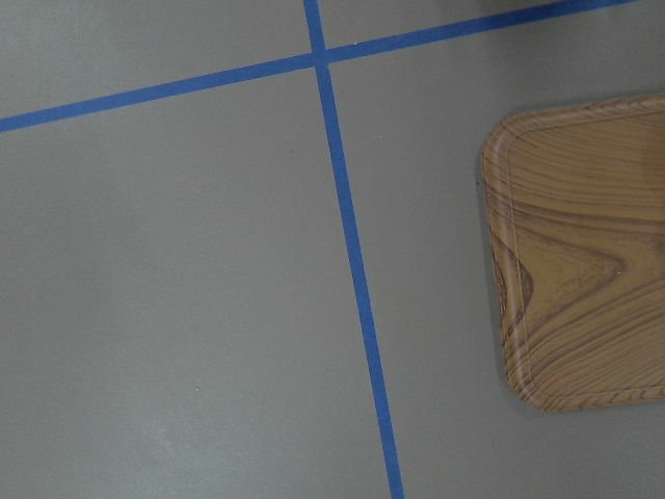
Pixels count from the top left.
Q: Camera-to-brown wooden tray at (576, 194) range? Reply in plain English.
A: It's roughly 33.6cm from the lens.
